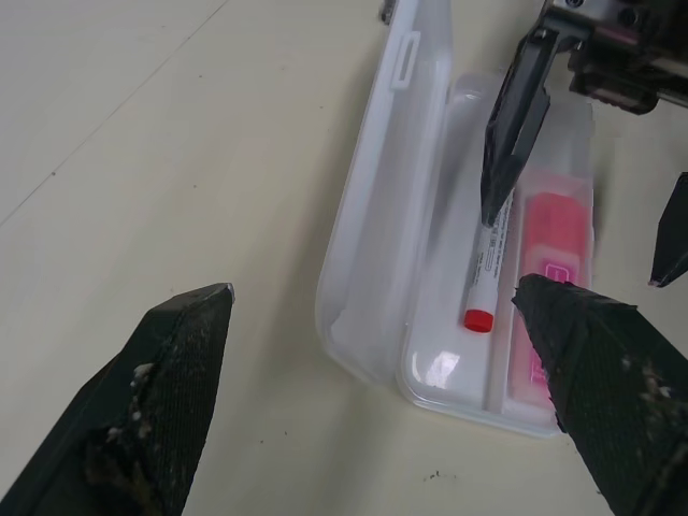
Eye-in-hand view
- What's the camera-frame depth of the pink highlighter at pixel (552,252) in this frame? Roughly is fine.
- 211 mm
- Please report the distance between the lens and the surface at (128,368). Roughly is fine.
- 64 mm
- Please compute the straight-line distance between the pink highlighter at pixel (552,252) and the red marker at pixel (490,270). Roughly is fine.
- 31 mm
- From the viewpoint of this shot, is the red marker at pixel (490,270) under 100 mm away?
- no
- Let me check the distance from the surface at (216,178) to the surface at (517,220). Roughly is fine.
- 168 mm
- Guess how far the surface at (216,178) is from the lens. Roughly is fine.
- 239 mm
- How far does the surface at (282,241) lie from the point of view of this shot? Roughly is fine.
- 226 mm
